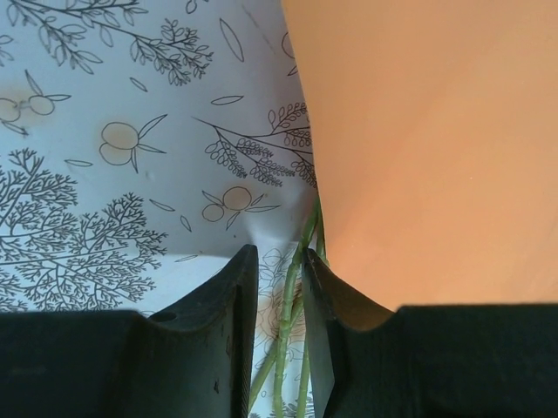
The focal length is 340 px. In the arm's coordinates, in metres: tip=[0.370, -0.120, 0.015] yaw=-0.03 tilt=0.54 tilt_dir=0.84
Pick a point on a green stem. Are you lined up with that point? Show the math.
Green stem: at (293, 269)
Where the gripper would land: (274, 245)
Offset right in the picture ≈ 0.009 m
Offset up in the picture ≈ -0.016 m
Picture right, in the arm's axes = (cos(yaw), sin(yaw)) = (cos(-0.03), sin(-0.03)) = (1.000, -0.030)
Picture up, in the arm's axes = (-sin(yaw), cos(yaw)) = (0.030, 1.000)
Move = offset right × picture right + offset up × picture up = 0.009 × (1.000, -0.030) + (-0.016) × (0.030, 1.000) = (0.009, -0.016) m
New position = tip + move = (0.370, -0.120) + (0.009, -0.016) = (0.379, -0.136) m
Distance to move = √(0.009² + (-0.016)²) = 0.018 m
Lined up (within 0.02 m)? 0.018 < 0.02, so yes
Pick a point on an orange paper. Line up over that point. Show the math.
Orange paper: at (431, 95)
Where the gripper would land: (274, 245)
Offset right in the picture ≈ 0.068 m
Offset up in the picture ≈ 0.062 m
Picture right, in the arm's axes = (cos(yaw), sin(yaw)) = (cos(-0.03), sin(-0.03)) = (1.000, -0.030)
Picture up, in the arm's axes = (-sin(yaw), cos(yaw)) = (0.030, 1.000)
Move = offset right × picture right + offset up × picture up = 0.068 × (1.000, -0.030) + 0.062 × (0.030, 1.000) = (0.070, 0.060) m
New position = tip + move = (0.370, -0.120) + (0.070, 0.060) = (0.440, -0.060) m
Distance to move = √(0.070² + 0.060²) = 0.092 m
Lined up already (within 0.02 m)? 0.092 ≥ 0.02, so no
